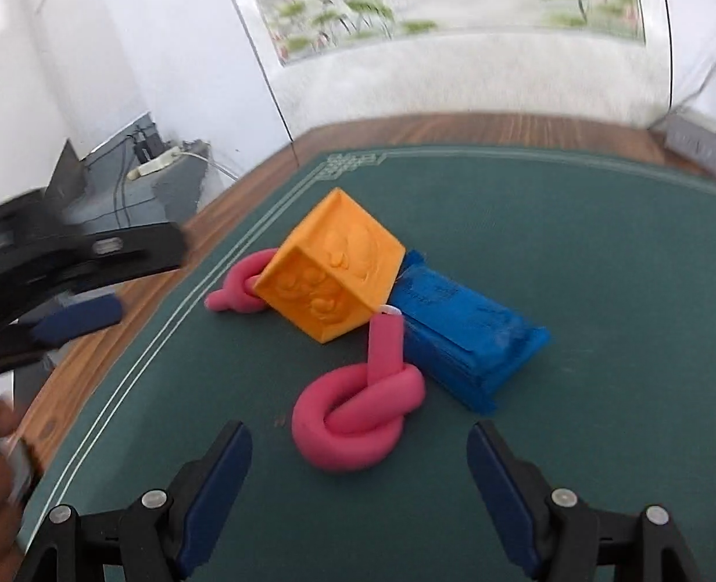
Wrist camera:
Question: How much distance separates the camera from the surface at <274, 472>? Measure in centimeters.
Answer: ~15.4 centimeters.

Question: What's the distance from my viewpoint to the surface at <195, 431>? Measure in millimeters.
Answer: ~184 millimeters.

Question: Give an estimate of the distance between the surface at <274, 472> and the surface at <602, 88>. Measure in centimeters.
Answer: ~63.5 centimeters.

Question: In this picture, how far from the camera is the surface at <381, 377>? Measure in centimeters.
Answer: ~14.9 centimeters.

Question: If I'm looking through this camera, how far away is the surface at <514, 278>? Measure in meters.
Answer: ~0.212 meters.

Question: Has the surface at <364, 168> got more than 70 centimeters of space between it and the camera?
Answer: No.

